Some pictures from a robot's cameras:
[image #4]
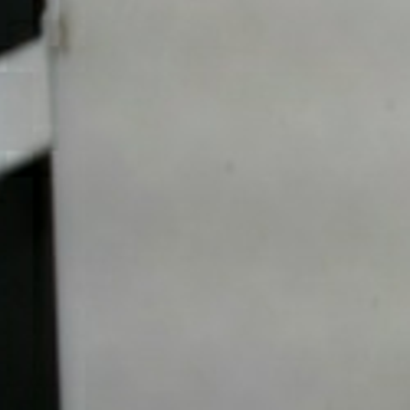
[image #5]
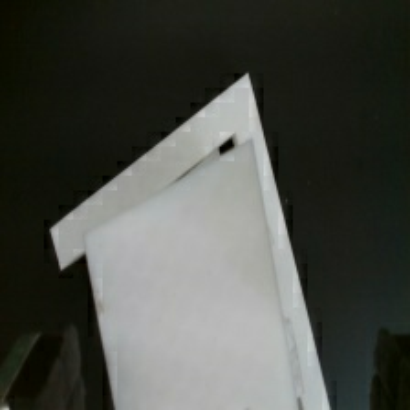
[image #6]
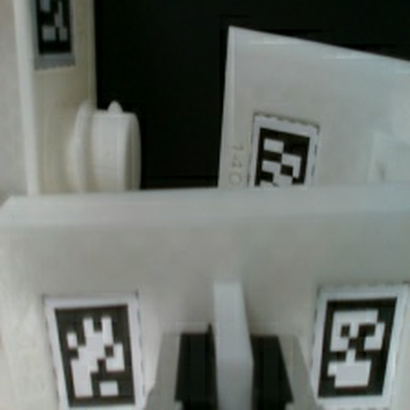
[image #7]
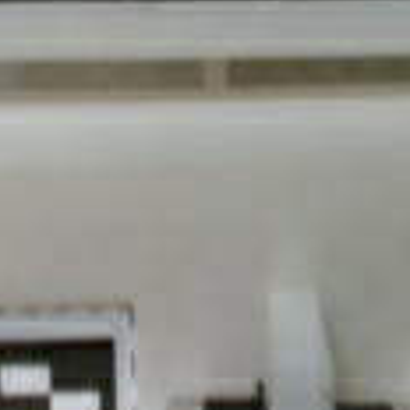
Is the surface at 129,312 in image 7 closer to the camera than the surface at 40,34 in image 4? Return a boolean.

True

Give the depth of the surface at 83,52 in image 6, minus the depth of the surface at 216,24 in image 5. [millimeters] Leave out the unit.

-134

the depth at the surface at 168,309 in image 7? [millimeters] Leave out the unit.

107

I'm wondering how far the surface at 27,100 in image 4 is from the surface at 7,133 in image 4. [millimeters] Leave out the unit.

10

